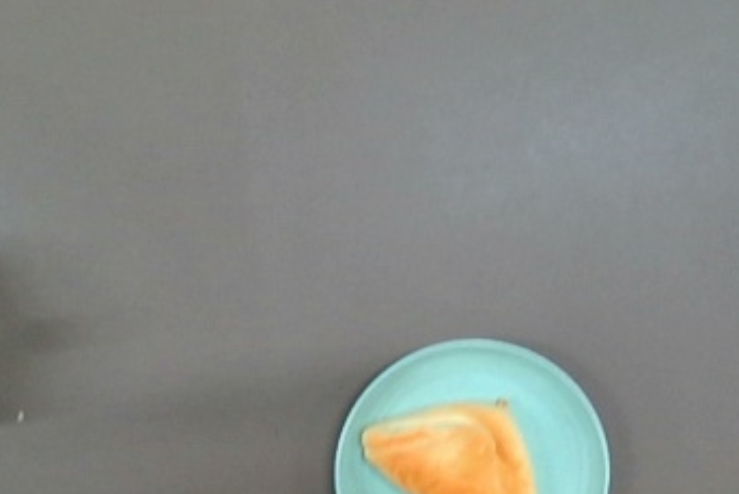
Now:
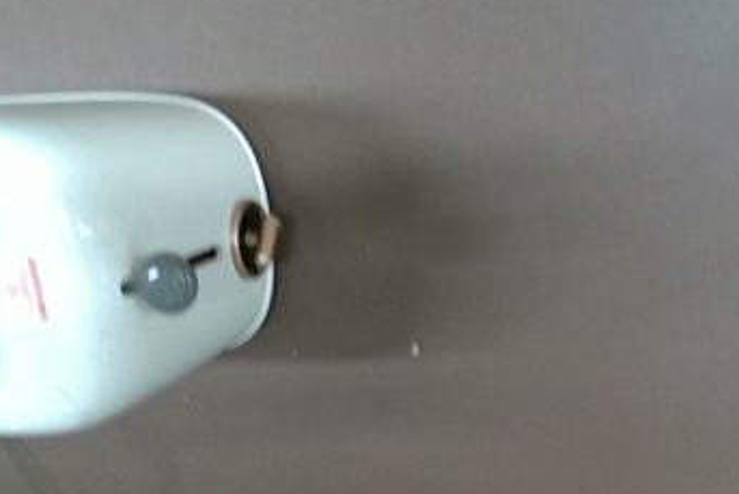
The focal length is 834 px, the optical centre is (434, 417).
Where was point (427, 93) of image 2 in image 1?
[13, 238]
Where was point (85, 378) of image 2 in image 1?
out of view
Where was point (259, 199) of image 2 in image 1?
out of view
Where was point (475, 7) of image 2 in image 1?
[40, 183]
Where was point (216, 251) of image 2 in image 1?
out of view
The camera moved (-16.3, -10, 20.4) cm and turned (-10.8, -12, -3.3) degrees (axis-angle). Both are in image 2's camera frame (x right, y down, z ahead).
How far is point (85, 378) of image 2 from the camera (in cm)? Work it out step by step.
In image 1: out of view, so can't triangulate
Depth by eye ≈ 32.4 cm
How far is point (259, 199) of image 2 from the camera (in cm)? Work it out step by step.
In image 1: out of view, so can't triangulate
Depth by eye ≈ 42.6 cm
